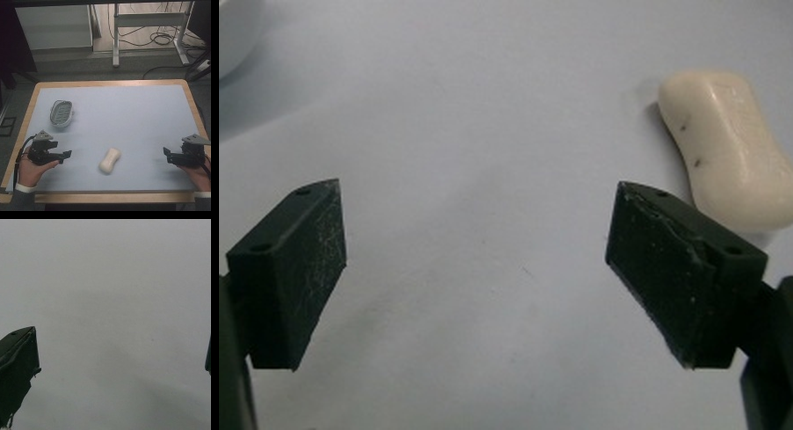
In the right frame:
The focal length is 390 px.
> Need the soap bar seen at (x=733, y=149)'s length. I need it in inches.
It's about 3.6 inches long.
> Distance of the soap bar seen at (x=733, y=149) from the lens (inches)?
Looks like 7.1 inches.
